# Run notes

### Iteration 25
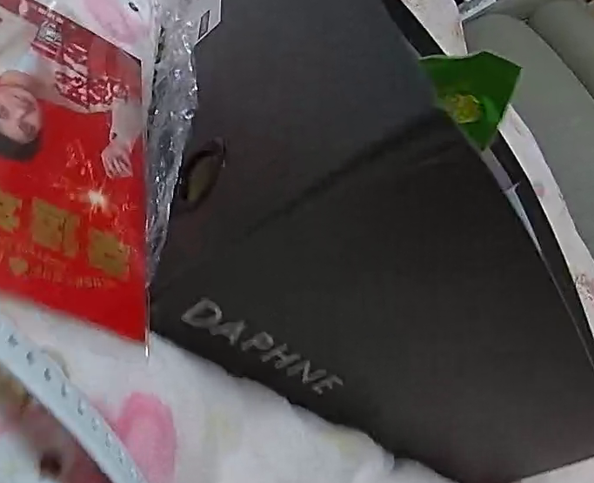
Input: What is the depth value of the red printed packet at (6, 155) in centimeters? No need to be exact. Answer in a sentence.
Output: It's 13 cm away.
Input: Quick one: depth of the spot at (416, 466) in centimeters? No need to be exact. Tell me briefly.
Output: Approximately 25 cm.
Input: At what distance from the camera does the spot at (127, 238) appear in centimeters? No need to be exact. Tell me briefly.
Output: Estimated at 16 cm.

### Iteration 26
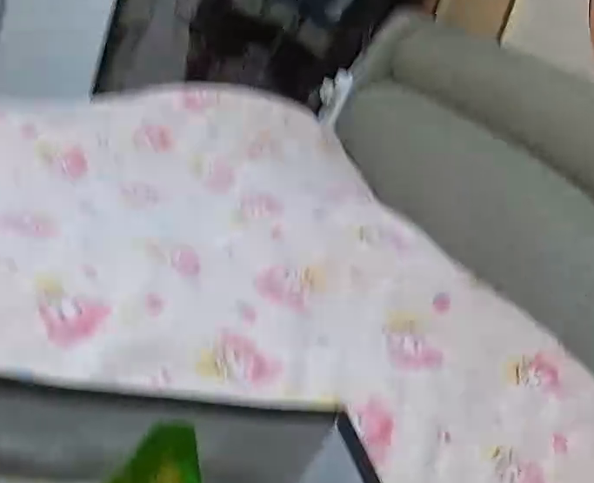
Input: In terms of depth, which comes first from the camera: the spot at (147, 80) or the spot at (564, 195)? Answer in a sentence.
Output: The spot at (564, 195) is nearer.
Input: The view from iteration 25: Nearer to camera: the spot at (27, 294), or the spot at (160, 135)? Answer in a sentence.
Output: The spot at (27, 294) is in front.
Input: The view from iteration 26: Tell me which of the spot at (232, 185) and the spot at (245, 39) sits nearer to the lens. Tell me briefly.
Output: The spot at (232, 185), by the look of it.
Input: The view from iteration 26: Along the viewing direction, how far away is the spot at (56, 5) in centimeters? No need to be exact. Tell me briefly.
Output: Looks like 162 cm.
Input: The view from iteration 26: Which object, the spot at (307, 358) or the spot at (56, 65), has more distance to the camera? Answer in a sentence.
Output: The more distant is the spot at (56, 65).
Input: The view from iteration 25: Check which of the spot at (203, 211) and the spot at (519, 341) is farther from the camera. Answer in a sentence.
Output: The spot at (519, 341) sits farther back.
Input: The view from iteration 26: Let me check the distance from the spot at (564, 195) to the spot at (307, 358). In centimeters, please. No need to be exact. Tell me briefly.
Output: Estimated: 63 cm.
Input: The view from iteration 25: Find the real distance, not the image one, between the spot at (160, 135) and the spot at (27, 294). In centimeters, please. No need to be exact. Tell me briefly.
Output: Just about 9 cm.
